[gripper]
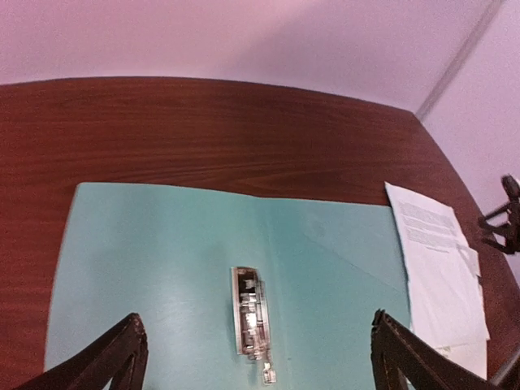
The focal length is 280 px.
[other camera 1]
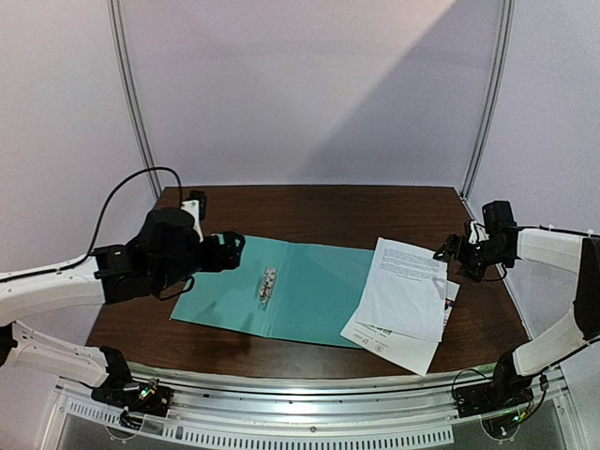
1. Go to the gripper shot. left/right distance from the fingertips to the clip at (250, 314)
Left 1 cm
